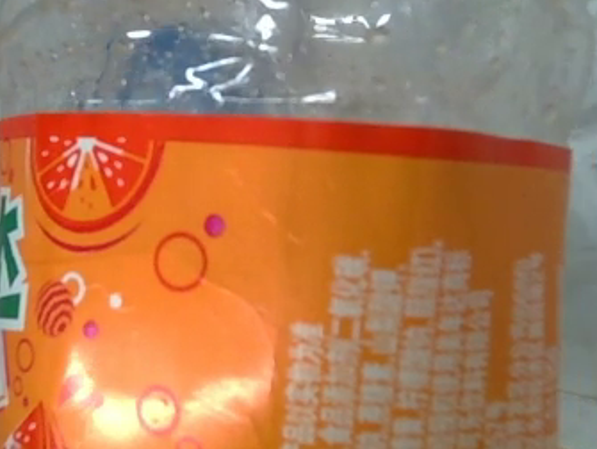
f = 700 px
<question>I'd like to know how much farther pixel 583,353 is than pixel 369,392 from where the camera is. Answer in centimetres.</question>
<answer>Looks like 16.7 cm.</answer>
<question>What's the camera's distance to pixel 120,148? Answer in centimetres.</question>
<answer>About 4.8 cm from the camera.</answer>
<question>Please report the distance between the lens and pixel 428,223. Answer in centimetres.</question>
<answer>I'd say 4.9 cm.</answer>
